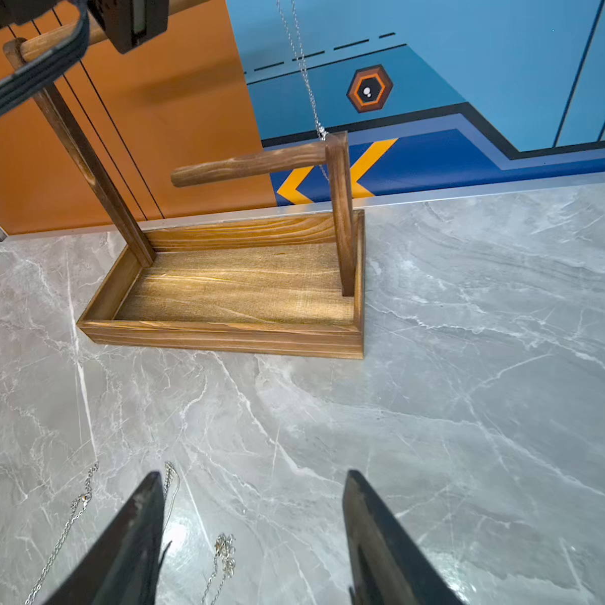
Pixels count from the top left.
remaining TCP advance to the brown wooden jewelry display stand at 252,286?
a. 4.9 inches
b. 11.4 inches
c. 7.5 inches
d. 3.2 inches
b. 11.4 inches
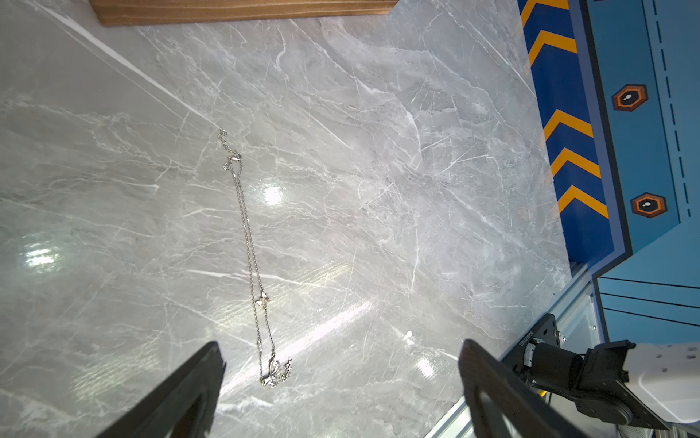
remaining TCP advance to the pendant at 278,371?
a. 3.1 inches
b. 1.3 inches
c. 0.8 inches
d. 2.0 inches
a. 3.1 inches
